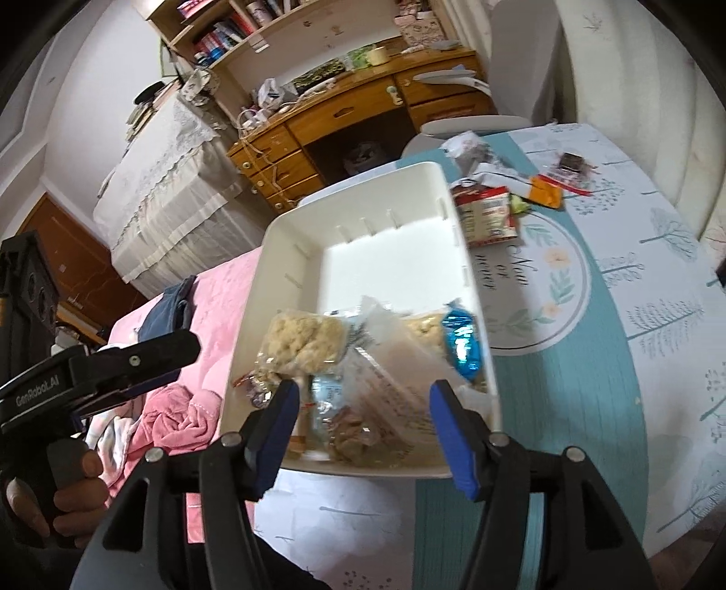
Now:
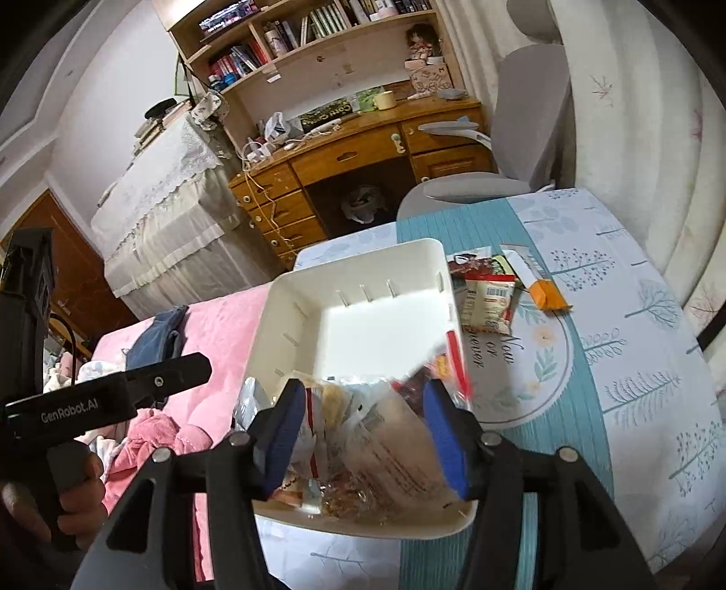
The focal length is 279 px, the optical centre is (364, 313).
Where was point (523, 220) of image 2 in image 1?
[526, 151]
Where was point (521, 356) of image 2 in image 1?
[535, 278]
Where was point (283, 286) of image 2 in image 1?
[281, 227]
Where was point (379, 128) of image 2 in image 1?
[373, 82]
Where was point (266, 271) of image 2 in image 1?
hidden
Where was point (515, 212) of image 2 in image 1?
[517, 144]
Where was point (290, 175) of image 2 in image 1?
[288, 137]
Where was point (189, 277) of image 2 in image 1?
[196, 250]
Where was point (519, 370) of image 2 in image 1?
[533, 292]
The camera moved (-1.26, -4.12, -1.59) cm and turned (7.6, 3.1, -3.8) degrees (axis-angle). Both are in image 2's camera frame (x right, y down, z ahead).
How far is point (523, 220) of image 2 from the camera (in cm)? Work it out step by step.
Match in image 1: (526, 151)
Lens distortion: too large to triangulate
Depth ~ 41.0 cm
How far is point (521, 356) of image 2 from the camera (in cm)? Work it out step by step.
Match in image 1: (535, 278)
Lens distortion: too large to triangulate
Depth ~ 28.4 cm
